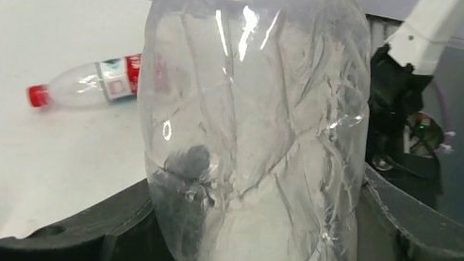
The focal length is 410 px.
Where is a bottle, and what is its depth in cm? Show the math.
Position in the image: (99, 83)
Opposite edges: (82, 65), (90, 106)
Size in pixels = sqrt((90 - 82)**2 + (106 - 65)**2) = 42 px
Physical size ~ 6.4 cm
Distance from the camera = focal length * physical size / size in pixels = 410 * 6.4 / 42 = 62.5 cm
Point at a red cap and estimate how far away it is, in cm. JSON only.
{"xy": [38, 90], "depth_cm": 59.9}
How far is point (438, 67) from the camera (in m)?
0.80
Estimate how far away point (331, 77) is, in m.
0.08
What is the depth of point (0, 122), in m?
0.60
